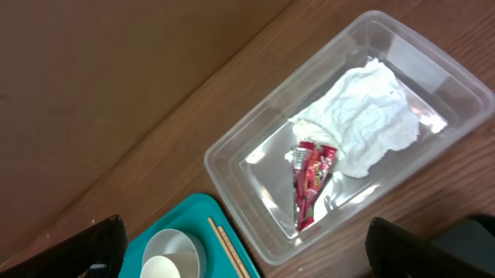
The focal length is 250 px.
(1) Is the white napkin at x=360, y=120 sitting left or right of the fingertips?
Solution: right
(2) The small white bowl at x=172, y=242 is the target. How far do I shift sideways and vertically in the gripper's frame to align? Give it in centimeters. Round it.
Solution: 14 to the left, then 31 down
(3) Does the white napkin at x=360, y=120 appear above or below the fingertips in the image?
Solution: above
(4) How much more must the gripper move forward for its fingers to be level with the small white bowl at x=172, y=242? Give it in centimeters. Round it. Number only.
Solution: 28
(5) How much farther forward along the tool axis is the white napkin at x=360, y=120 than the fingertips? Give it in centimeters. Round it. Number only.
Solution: 28
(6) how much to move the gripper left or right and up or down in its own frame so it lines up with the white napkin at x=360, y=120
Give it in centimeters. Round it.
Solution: 17 to the right, then 6 down
